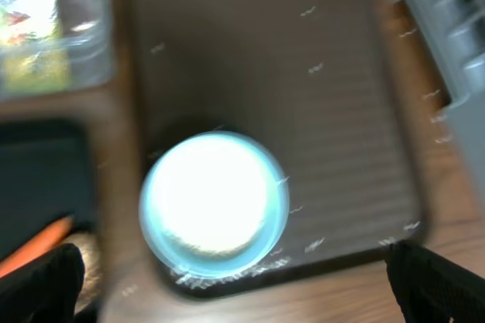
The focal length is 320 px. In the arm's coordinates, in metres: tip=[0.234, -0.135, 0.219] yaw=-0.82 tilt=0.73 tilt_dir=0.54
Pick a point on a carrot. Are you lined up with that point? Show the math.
Carrot: pixel (47, 239)
Where the gripper would land if lowered straight down: (191, 236)
Gap right in the picture ≈ -0.122 m
Gap up in the picture ≈ -0.002 m
Picture right, in the arm's axes = (cos(yaw), sin(yaw)) = (cos(-0.82), sin(-0.82)) = (0.682, -0.731)
Picture up, in the arm's axes = (-sin(yaw), cos(yaw)) = (0.731, 0.682)
Move = gap right * picture right + gap up * picture up = -0.122 * (0.682, -0.731) + (-0.002) * (0.731, 0.682) = (-0.085, 0.088) m
Target = tip + move = (0.234, -0.135) + (-0.085, 0.088) = (0.149, -0.047) m
Distance to move = sqrt((-0.085)^2 + 0.088^2) = 0.122 m
Lined up (within 0.02 m)? 0.122 >= 0.02, so no
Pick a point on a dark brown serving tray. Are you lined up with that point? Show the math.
Dark brown serving tray: pixel (261, 58)
Where the gripper would land if lowered straight down: (191, 236)
Gap right in the picture ≈ 0.070 m
Gap up in the picture ≈ 0.194 m
Picture right, in the arm's axes = (cos(yaw), sin(yaw)) = (cos(-0.82), sin(-0.82)) = (0.682, -0.731)
Picture up, in the arm's axes = (-sin(yaw), cos(yaw)) = (0.731, 0.682)
Move = gap right * picture right + gap up * picture up = 0.070 * (0.682, -0.731) + 0.194 * (0.731, 0.682) = (0.190, 0.081) m
Target = tip + move = (0.234, -0.135) + (0.190, 0.081) = (0.424, -0.054) m
Distance to move = sqrt(0.190^2 + 0.081^2) = 0.207 m
Lined up (within 0.02 m)? 0.207 >= 0.02, so no
